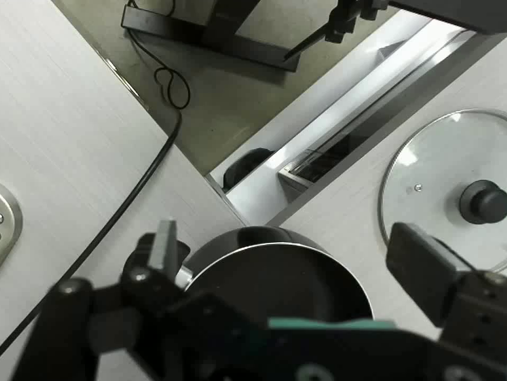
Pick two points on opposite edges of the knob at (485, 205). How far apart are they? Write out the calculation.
True span ≈ 6.2 cm
Edge pixels: (485, 180), (485, 223)
Span in the image = 223 − 180 = 43 px
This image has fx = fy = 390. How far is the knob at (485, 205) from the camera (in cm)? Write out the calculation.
Depth = focal length × true span / span in the image = 390 × 6.2 / 43 = 56.2 cm
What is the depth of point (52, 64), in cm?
48.0
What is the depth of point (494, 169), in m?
0.55
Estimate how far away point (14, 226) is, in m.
0.50
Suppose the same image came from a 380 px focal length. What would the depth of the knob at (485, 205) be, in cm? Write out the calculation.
Depth = focal length × true span / span in the image = 380 × 6.2 / 43 = 54.8 cm
